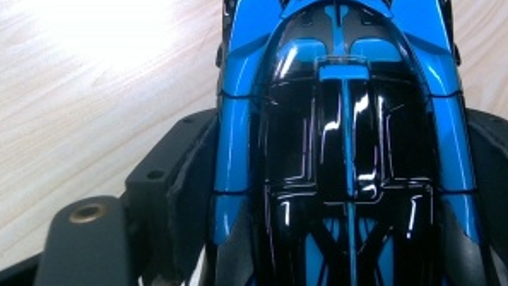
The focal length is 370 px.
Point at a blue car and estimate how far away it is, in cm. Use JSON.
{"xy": [346, 237], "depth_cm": 7.6}
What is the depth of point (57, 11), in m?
0.268
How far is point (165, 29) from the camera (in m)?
0.270
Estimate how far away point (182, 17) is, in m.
0.279
